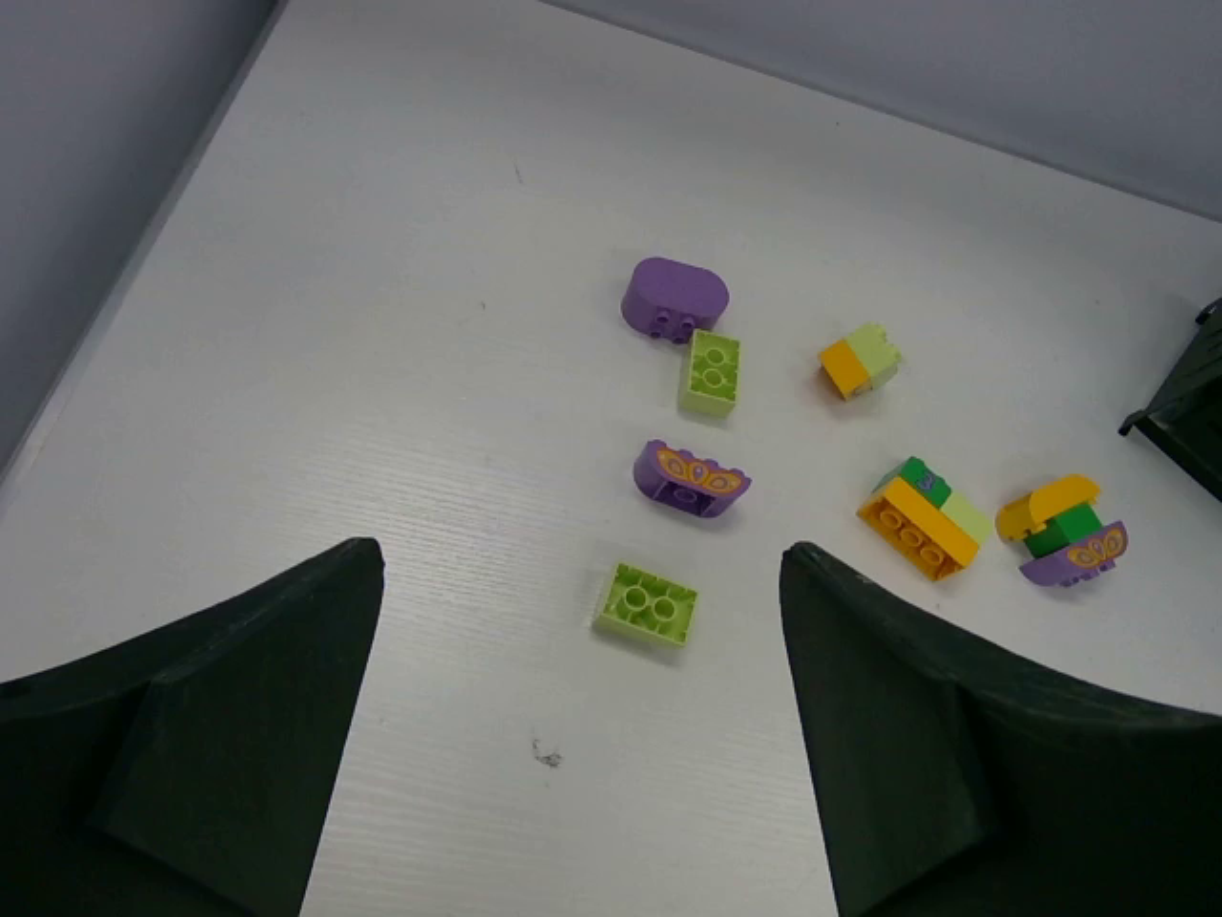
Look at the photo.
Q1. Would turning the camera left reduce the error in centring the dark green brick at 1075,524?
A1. no

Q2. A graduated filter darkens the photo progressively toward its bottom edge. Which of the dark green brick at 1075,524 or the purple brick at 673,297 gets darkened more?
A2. the dark green brick

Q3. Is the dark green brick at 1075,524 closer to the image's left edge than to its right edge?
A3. no

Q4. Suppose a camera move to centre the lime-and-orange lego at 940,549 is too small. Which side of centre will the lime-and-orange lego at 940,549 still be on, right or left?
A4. right

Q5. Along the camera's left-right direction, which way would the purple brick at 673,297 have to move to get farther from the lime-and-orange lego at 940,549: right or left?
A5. left

